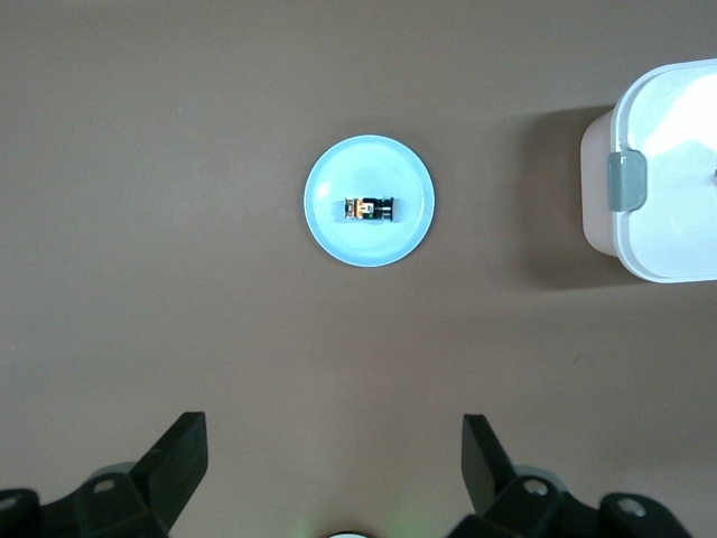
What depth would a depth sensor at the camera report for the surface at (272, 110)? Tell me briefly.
Looks like 622 mm.
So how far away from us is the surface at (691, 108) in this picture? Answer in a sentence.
The depth is 460 mm.
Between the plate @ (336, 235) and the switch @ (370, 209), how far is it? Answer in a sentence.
I get 70 mm.
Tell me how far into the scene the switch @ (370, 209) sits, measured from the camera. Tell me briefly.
Close to 601 mm.
